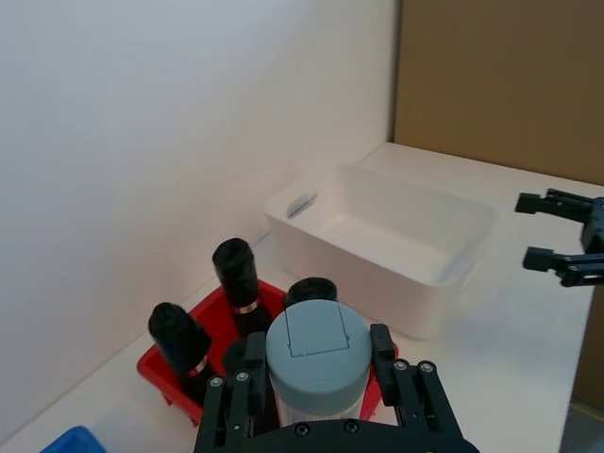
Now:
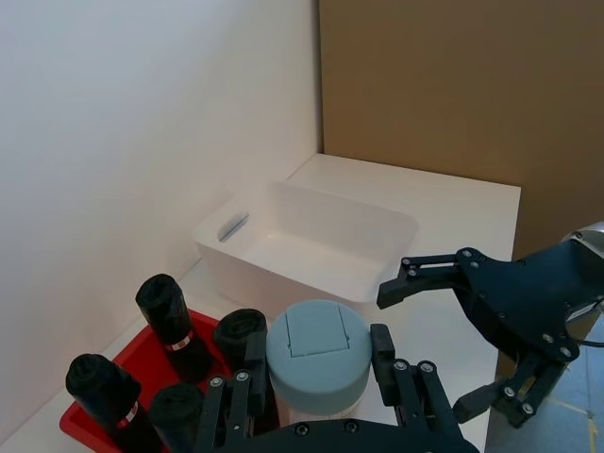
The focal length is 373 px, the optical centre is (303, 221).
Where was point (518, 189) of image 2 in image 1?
out of view
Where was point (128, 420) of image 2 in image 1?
[198, 371]
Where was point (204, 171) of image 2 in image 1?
[278, 148]
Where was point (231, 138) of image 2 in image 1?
[306, 118]
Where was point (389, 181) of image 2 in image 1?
[463, 174]
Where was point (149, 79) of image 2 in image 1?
[236, 54]
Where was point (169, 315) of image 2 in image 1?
[241, 277]
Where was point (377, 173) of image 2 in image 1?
[450, 165]
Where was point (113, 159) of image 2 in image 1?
[198, 129]
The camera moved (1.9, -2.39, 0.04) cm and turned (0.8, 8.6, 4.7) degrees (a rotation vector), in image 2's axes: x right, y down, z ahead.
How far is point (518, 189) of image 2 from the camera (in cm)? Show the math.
Match in image 1: out of view, so can't triangulate
Depth ~ 79.6 cm
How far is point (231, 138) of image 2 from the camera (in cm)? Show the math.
Match in image 1: (306, 118)
Lens distortion: small
Corrected for the turn = (306, 118) rotated by (-0.8, -8.6, -4.7) degrees = (241, 125)
Parallax in y = 125 - 138 = -13 px
Pixels from centre = 125 - 221 = -96 px
Depth = (focal length * move down - pixels from centre * move ahead) / parallax = (373 * (-2.39) - (-96) * 0.04) / (-13) = (-891.47 - (-3.84)) / (-13) = -887.63 / (-13) = 68.3 cm
